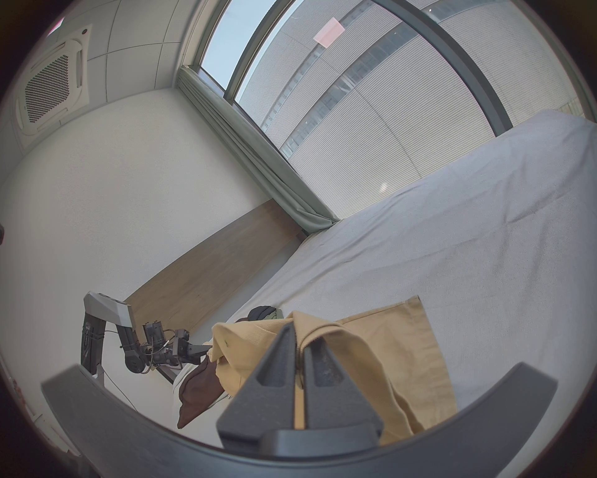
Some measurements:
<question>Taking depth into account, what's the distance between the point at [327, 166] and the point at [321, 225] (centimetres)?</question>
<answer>I get 43.9 centimetres.</answer>
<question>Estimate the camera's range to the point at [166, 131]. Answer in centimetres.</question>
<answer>It's 101.3 centimetres away.</answer>
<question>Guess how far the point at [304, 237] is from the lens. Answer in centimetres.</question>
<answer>Roughly 144.1 centimetres.</answer>
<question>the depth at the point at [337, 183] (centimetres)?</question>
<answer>Estimated at 112.3 centimetres.</answer>
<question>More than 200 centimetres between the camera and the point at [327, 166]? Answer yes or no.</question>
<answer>no</answer>
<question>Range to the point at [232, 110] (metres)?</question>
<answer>Estimated at 1.081 metres.</answer>
